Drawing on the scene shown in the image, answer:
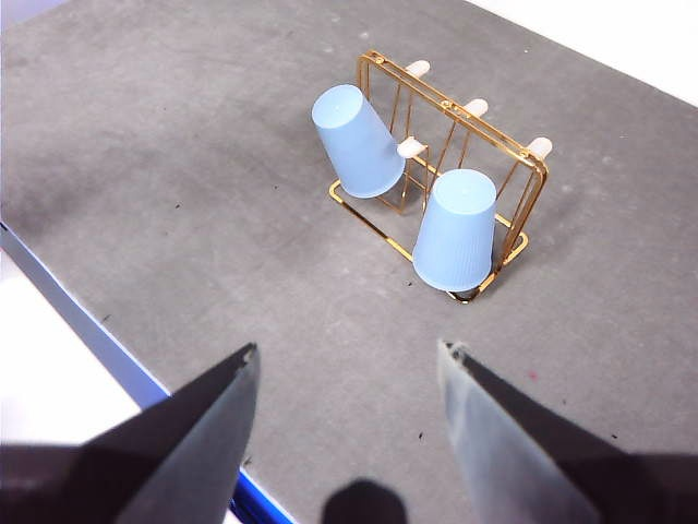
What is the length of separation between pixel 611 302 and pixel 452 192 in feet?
0.83

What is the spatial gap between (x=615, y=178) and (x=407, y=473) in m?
0.46

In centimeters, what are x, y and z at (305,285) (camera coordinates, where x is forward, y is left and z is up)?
(54.7, 5.8, -2.8)

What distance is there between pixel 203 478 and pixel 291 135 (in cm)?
61.7

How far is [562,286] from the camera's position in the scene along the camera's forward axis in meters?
0.55

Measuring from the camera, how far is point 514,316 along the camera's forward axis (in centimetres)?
53.3

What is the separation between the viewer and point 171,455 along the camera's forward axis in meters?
0.08

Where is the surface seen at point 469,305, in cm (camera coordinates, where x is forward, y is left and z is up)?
(53.9, -12.3, -4.9)

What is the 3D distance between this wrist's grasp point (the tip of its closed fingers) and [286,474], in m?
0.36

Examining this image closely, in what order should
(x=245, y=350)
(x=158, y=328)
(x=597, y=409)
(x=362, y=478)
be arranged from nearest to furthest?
(x=245, y=350)
(x=362, y=478)
(x=597, y=409)
(x=158, y=328)

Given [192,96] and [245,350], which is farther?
[192,96]

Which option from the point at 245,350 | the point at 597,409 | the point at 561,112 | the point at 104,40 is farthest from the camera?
the point at 104,40

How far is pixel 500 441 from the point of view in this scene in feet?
0.31

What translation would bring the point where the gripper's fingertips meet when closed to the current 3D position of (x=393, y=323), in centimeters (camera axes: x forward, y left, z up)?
(39.2, -3.8, -4.2)

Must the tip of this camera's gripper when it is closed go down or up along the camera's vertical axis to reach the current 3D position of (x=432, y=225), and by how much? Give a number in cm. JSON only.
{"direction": "up", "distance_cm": 5.8}

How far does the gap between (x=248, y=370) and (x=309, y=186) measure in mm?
524

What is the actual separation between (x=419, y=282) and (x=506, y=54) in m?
0.44

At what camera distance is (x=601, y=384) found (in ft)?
1.62

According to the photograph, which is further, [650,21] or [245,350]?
[650,21]

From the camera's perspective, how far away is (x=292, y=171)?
63.4 cm

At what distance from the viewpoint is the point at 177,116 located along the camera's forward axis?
0.68 m

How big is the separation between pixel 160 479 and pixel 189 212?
0.56 m

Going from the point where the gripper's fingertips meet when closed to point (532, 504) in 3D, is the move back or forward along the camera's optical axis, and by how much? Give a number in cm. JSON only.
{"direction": "back", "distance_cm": 5.0}

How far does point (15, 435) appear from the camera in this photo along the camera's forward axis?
1.487ft

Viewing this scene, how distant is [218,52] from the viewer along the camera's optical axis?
0.76 metres

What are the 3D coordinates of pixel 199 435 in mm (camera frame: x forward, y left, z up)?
(88, 28, -31)
